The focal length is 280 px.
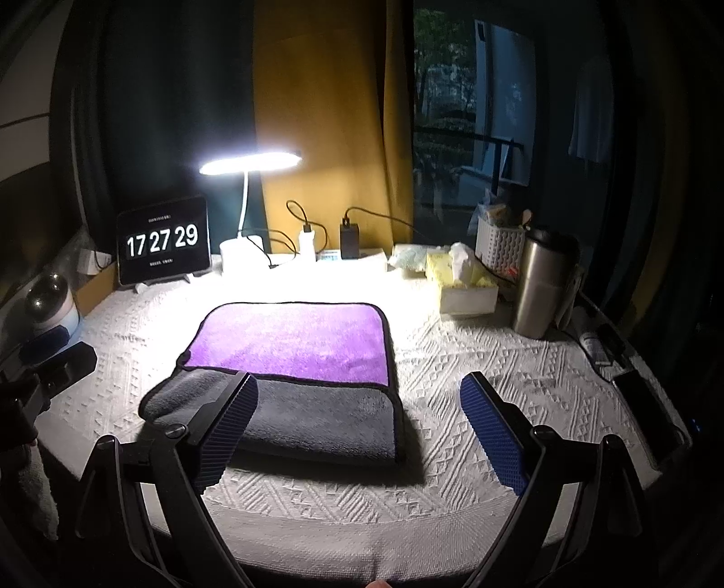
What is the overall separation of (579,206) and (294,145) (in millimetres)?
1794

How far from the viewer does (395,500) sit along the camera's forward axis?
0.647 ft

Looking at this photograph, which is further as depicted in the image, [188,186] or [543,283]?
[188,186]

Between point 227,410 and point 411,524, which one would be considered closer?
point 227,410

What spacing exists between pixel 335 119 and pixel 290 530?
1.947 ft

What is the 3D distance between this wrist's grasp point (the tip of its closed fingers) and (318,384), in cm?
20.1

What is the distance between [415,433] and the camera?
0.26 metres

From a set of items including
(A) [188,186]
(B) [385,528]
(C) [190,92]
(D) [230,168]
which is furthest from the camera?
(A) [188,186]

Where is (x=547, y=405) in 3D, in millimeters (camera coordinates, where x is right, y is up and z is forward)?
(232, -135, 265)

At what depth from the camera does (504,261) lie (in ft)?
1.69

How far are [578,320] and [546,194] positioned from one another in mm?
1852

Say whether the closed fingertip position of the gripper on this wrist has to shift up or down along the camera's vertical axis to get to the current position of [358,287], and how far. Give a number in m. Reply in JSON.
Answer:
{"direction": "up", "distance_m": 0.052}

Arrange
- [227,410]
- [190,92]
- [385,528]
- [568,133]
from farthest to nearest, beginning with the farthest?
[568,133], [190,92], [385,528], [227,410]

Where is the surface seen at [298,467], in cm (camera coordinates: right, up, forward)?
(-5.7, -16.5, 22.8)

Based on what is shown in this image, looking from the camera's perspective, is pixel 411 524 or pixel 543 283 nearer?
pixel 411 524

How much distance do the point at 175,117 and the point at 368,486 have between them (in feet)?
2.46

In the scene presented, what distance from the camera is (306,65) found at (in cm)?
37.8

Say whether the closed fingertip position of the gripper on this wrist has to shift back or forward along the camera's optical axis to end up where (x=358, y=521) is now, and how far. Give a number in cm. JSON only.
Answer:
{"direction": "forward", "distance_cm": 5.1}

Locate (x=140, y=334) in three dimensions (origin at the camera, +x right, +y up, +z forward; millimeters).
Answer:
(-379, -67, 375)

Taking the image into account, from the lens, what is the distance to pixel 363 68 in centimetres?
37.4

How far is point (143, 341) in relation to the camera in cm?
36.1

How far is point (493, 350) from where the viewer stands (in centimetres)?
36.1

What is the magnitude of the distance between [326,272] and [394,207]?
19.6 cm

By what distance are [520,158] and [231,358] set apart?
2.47 m

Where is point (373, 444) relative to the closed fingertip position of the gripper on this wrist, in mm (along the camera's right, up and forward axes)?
(12, -100, 102)

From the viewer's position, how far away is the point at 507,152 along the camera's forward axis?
76.53 inches

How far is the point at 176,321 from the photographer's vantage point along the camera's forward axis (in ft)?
1.36
